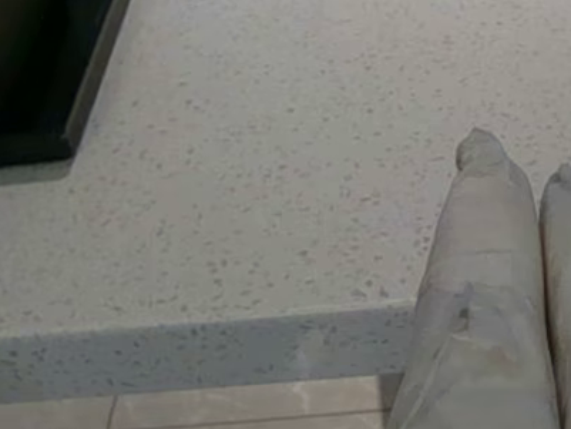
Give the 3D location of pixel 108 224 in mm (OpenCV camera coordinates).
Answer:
(-67, 5, 383)

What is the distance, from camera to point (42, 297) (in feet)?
1.183

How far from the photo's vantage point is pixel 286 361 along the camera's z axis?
0.352m

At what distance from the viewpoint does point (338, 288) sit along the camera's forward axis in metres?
0.339

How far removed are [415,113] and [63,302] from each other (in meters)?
0.164

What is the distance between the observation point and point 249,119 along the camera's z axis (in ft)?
1.375

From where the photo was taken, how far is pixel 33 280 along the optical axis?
1.204ft

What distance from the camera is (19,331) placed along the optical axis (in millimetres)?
356

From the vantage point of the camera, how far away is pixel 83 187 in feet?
1.319

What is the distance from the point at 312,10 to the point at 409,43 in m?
0.060

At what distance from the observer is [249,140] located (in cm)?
40.7

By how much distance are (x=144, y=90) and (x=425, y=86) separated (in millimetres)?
131

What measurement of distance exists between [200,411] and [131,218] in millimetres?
1139

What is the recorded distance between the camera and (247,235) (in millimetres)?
365

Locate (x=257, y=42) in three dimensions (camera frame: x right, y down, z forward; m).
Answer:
(-0.012, -0.084, 0.464)

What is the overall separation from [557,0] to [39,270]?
0.905 ft

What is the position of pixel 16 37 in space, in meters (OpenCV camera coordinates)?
(-0.115, -0.077, 0.438)

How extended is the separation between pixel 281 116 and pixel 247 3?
0.101 metres
